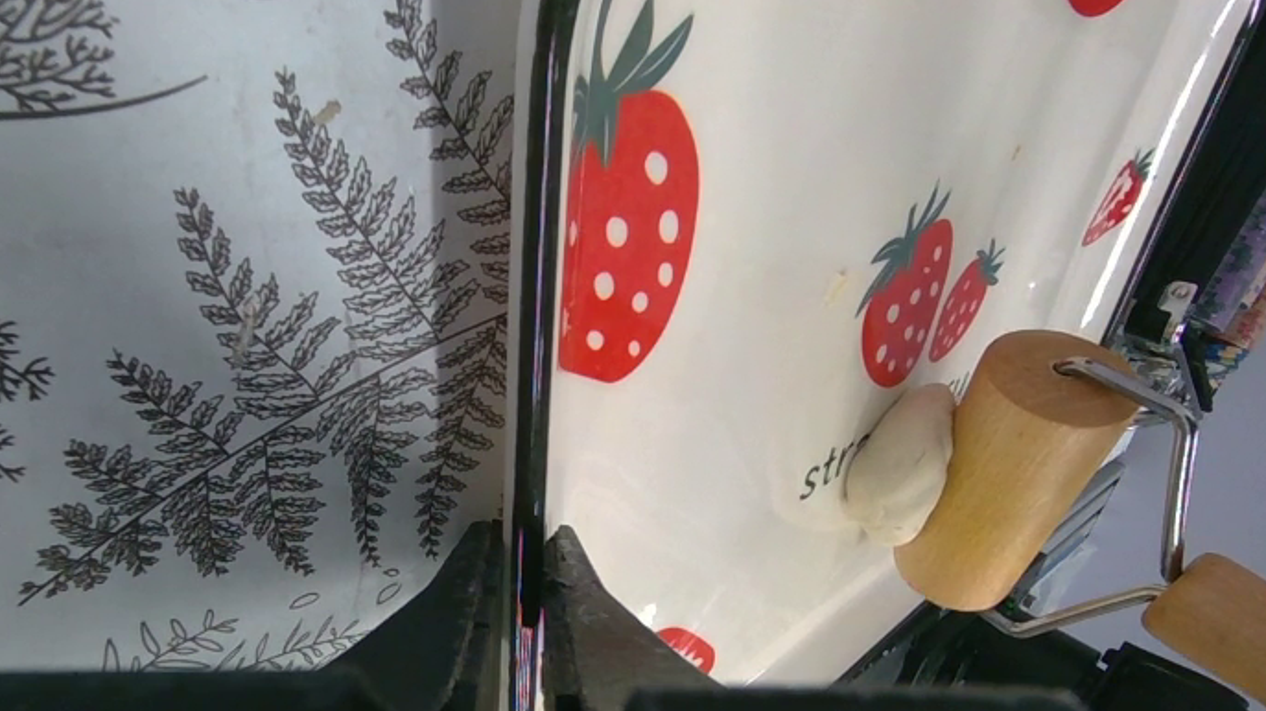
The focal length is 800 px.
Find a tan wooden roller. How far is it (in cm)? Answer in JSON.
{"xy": [1040, 422], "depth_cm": 21.7}
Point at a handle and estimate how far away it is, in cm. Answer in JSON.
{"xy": [1224, 617], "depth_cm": 20.6}
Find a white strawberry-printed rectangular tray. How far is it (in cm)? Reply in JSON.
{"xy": [870, 164], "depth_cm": 18.2}
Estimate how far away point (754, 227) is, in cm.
16.2
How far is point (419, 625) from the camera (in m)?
0.09
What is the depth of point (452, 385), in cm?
13.0
